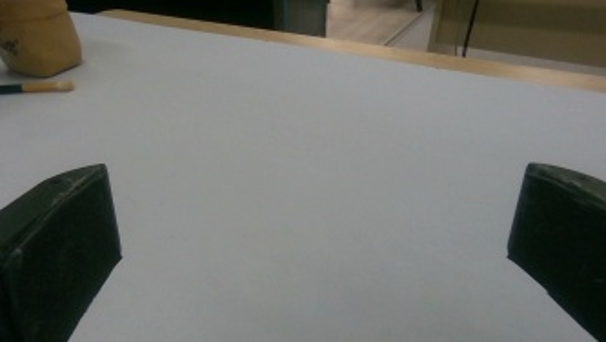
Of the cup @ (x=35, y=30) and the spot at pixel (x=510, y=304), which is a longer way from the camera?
cup @ (x=35, y=30)

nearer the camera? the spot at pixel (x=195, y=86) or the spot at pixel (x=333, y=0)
spot at pixel (x=195, y=86)

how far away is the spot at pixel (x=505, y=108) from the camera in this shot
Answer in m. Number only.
0.335

